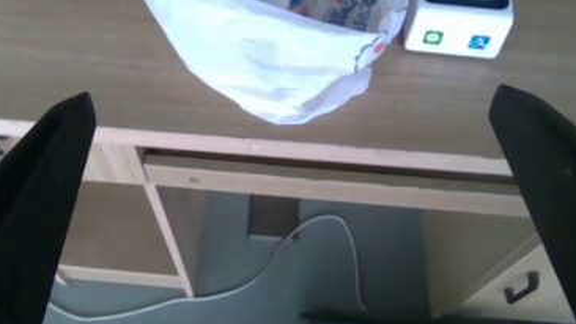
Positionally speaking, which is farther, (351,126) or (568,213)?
(351,126)

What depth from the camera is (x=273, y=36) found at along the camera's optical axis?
16.94 inches

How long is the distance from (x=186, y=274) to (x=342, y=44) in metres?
0.674

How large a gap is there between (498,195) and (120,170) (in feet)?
1.387

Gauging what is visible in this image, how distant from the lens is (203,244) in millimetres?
1172

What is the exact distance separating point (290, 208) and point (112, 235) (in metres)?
0.413

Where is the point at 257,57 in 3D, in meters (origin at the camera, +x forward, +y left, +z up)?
(0.441, 0.027, 0.090)

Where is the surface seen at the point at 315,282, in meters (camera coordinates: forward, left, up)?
(1.152, -0.057, -0.261)

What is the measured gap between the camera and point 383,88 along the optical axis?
0.525 metres

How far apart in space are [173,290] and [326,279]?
332 millimetres

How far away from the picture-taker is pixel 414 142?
0.496 m

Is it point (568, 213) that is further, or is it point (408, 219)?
point (408, 219)

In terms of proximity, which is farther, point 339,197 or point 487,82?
point 339,197

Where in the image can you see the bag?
(266, 2)

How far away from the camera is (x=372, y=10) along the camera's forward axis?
1.744 ft

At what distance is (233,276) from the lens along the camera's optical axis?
3.756 ft

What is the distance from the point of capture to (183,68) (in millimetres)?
517

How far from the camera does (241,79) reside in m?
0.452
